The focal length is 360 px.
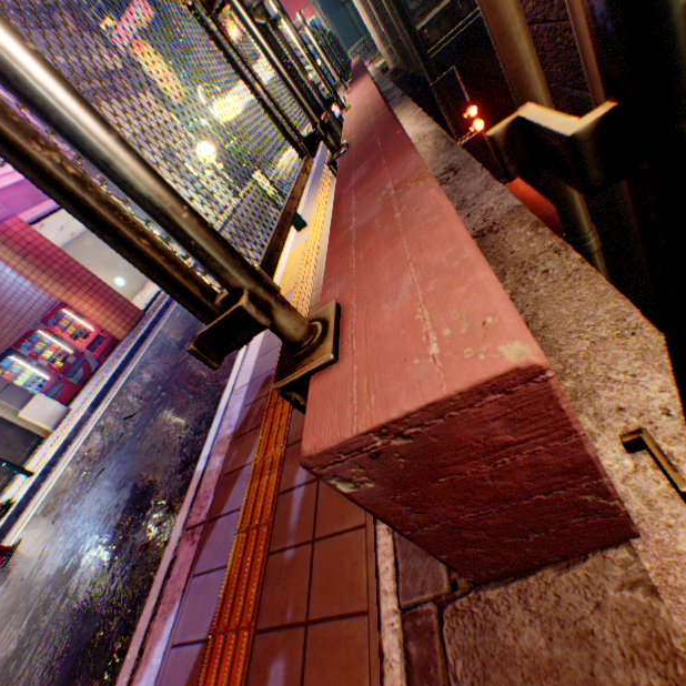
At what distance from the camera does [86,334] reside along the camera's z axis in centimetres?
1158

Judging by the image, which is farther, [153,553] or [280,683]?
[153,553]

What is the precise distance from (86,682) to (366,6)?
23625 millimetres

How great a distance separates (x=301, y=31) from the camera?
572 centimetres

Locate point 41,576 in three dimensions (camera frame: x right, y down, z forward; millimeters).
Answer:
(-3647, 2827, 4234)

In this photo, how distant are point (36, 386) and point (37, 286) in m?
3.41

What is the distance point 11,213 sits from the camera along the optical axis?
10.7 metres

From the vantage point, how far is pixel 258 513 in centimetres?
223

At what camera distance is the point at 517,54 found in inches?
85.4

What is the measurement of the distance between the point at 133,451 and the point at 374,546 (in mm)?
4708

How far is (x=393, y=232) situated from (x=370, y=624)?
1497mm

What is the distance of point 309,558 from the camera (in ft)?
5.84

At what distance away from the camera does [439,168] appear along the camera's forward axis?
3.44 m

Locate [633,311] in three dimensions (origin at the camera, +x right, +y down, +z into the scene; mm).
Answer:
(1065, -116, 1316)

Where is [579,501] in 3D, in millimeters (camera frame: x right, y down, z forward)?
(535, 358, 805)

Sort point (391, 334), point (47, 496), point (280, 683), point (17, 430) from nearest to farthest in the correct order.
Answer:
point (391, 334), point (280, 683), point (47, 496), point (17, 430)

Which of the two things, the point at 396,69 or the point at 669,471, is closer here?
the point at 669,471

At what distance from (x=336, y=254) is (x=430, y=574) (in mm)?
1269

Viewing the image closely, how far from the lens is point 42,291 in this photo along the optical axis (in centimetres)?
1117

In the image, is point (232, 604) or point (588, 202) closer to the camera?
point (232, 604)

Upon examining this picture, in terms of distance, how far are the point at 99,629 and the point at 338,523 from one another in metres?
2.61

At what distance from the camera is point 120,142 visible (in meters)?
0.66

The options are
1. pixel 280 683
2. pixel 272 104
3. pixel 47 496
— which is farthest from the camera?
pixel 47 496
